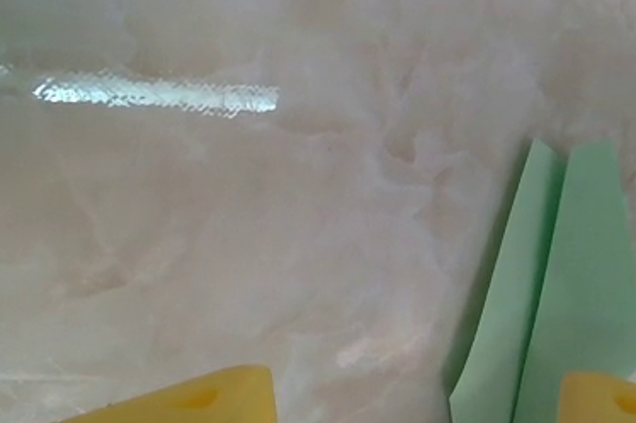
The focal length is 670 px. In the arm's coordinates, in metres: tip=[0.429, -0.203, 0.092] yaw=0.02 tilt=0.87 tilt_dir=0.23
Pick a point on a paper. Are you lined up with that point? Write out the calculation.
Paper: pixel (562, 313)
Going straight down, the gripper lands at: (150, 251)
Gap right in the image ≈ 0.171 m
Gap up in the image ≈ -0.085 m
Image right, in the arm's axes = (cos(yaw), sin(yaw)) = (cos(0.02), sin(0.02)) = (1.000, 0.020)
Image up, in the arm's axes = (-sin(yaw), cos(yaw)) = (-0.020, 1.000)
Move = gap right * image right + gap up * image up = 0.171 * (1.000, 0.020) + (-0.085) * (-0.020, 1.000) = (0.173, -0.082) m
Goal = tip + move = (0.429, -0.203) + (0.173, -0.082) = (0.602, -0.285) m
Distance to move = sqrt(0.173^2 + (-0.082)^2) = 0.191 m
Lined up (within 0.02 m)? 0.191 >= 0.02, so no
